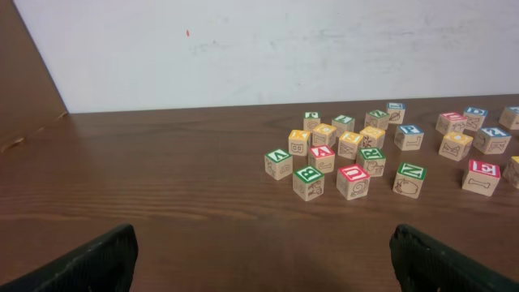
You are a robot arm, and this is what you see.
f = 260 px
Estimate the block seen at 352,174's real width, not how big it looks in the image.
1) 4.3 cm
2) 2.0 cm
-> 1
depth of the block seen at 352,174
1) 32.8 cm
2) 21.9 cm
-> 1
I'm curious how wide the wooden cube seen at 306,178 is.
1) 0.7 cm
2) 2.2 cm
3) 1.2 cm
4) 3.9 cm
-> 4
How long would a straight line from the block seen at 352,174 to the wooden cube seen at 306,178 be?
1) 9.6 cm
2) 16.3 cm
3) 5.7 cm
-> 3
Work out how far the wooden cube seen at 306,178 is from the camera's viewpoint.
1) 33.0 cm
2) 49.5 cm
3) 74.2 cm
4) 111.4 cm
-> 1
